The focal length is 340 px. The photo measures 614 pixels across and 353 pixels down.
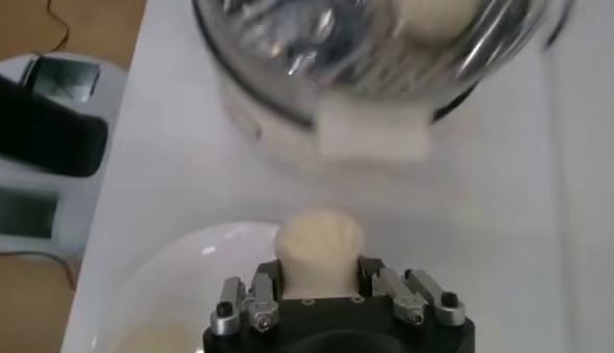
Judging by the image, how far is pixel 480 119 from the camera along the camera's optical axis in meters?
0.505

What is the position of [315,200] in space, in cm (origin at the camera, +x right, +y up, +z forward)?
(1.0, -3.1, 43.2)

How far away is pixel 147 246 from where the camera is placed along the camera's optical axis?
1.259ft

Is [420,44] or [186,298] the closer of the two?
[420,44]

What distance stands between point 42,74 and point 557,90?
4.007 feet

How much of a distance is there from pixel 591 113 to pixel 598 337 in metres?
0.328

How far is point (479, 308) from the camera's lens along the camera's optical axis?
1.413 ft

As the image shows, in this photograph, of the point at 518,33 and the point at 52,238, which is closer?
the point at 518,33

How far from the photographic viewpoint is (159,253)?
360 millimetres

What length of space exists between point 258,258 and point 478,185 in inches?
12.55

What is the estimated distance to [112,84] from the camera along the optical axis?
3.146ft

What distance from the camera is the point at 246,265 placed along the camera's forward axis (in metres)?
0.386

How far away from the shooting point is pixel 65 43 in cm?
120.8

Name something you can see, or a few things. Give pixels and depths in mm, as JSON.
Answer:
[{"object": "steamer", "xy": [372, 86], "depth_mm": 308}]

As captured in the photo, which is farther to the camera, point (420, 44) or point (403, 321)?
point (420, 44)

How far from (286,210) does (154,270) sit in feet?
0.533

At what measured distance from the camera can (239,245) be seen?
15.13 inches

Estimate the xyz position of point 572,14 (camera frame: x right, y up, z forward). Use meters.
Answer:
(0.437, 0.267, 0.572)
